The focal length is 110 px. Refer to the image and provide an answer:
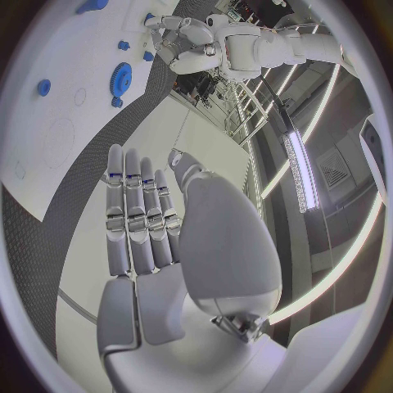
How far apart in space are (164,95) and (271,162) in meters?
2.73

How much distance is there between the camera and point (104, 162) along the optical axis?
0.28 metres

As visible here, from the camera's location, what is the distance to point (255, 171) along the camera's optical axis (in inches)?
85.52

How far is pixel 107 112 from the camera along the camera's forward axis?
0.18m

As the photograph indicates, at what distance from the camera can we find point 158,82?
1.184 ft

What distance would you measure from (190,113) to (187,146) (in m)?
0.34

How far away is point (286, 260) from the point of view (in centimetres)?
157.6

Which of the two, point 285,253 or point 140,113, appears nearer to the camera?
point 140,113

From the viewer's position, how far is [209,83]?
1504 millimetres

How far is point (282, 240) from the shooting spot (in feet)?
5.76

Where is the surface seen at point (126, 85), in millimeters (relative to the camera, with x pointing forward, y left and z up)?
(165, 141, 189)

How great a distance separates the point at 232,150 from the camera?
1253 millimetres

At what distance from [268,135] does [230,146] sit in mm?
2273

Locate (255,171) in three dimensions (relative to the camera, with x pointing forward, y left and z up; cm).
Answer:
(218.2, -136.0, 44.2)

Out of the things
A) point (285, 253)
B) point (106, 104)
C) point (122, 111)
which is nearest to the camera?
point (106, 104)

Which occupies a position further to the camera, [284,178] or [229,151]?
[284,178]

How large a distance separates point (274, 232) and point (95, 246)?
2.82 metres
